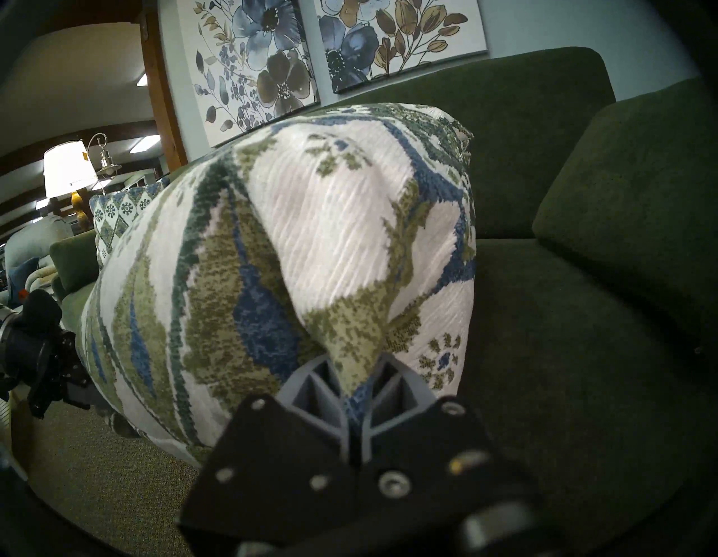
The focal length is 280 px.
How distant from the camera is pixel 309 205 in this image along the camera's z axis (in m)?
0.092

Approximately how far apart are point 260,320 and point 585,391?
230 mm

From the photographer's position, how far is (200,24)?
1.183m

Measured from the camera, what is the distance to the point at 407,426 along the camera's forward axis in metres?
0.068

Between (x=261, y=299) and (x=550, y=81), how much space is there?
2.415 feet

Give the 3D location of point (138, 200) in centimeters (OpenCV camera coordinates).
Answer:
(-95.1, -33.1, 107.7)

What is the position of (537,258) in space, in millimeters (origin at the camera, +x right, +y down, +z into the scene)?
(281, -27, 394)

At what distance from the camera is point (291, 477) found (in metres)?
0.052

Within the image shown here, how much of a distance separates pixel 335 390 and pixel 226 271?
0.062m

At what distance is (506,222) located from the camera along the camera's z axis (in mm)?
563

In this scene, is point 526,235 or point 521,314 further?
point 526,235

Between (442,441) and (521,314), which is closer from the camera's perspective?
(442,441)

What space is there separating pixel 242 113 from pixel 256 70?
23.4 centimetres

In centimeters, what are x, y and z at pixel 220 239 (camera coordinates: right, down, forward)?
(-5.3, -1.4, 10.4)

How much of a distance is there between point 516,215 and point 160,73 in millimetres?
2214

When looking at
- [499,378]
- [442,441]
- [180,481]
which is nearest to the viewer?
[442,441]

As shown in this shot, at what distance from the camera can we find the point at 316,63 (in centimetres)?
106.7

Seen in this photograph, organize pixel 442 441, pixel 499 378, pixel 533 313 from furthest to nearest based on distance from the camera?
1. pixel 533 313
2. pixel 499 378
3. pixel 442 441

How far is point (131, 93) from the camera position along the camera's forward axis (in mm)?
2868

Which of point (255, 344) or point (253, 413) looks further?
point (255, 344)

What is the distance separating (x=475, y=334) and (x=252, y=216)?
0.816ft

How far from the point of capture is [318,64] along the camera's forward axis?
106.4cm

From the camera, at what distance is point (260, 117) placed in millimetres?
1288
